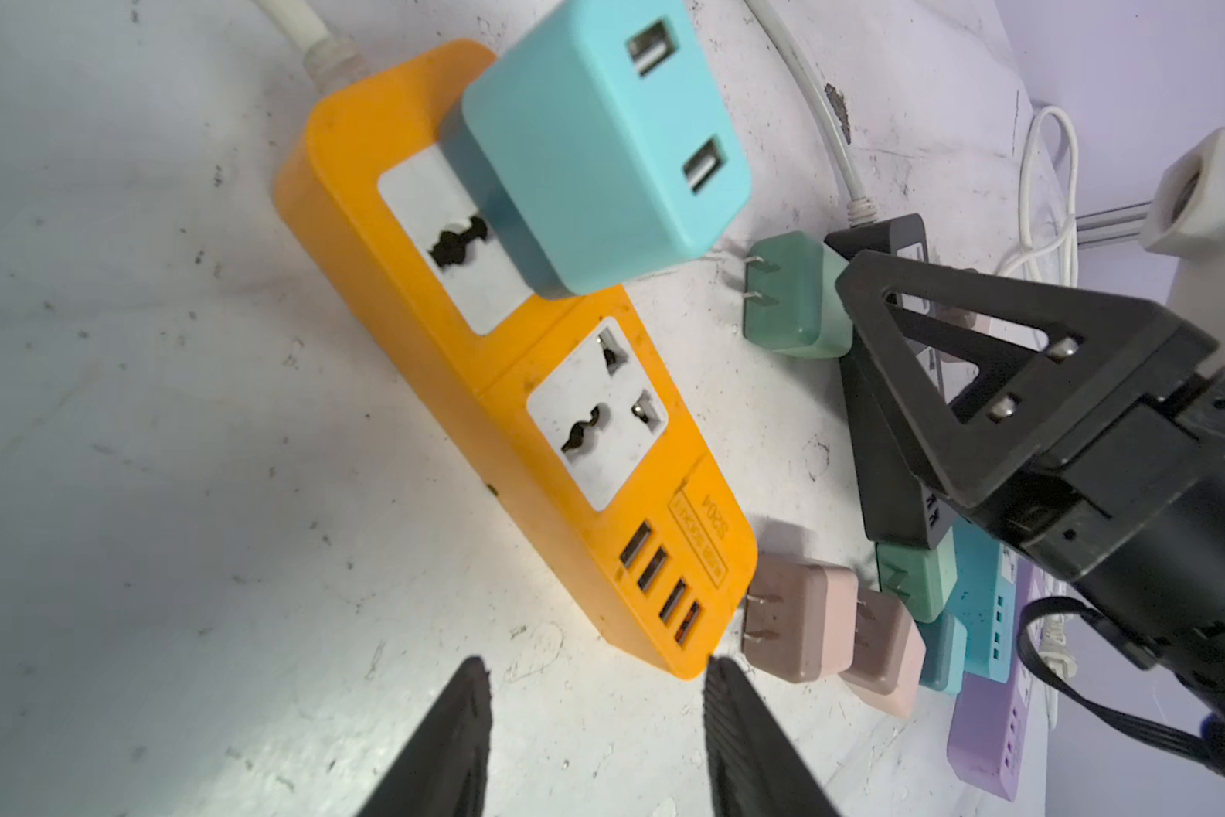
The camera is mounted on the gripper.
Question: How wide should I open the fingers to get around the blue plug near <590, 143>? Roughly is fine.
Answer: 2 inches.

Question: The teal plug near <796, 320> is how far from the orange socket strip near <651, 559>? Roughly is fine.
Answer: 4 inches.

